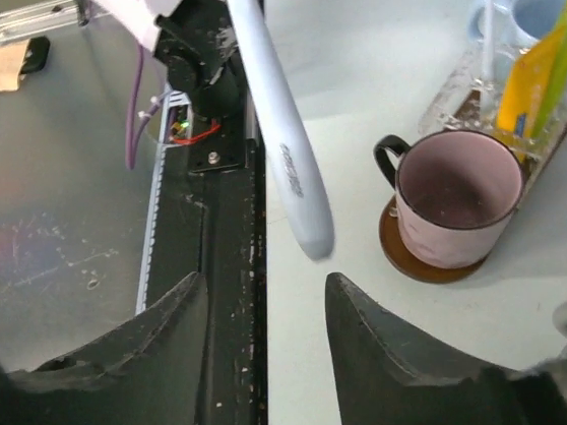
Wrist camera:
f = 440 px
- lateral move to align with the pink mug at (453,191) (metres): 0.166 to the right
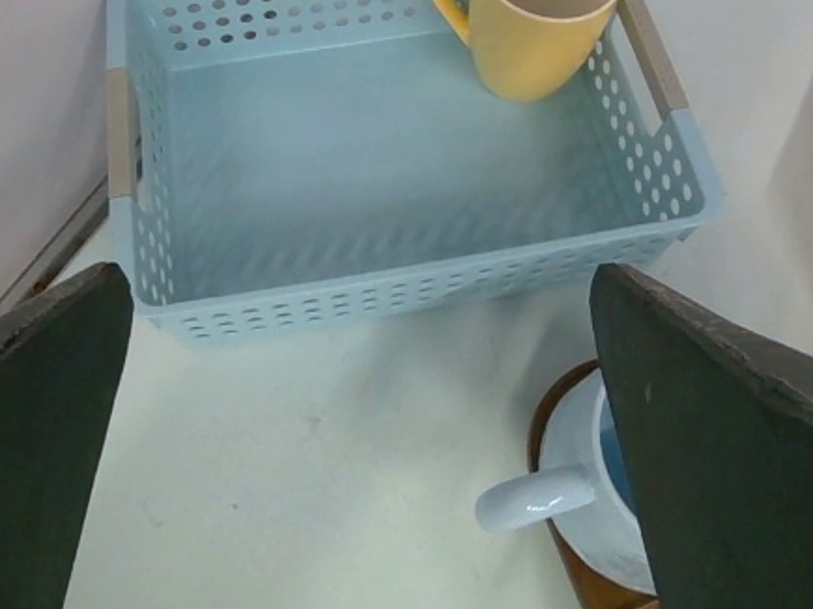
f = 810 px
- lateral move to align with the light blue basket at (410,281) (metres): 0.023 to the right
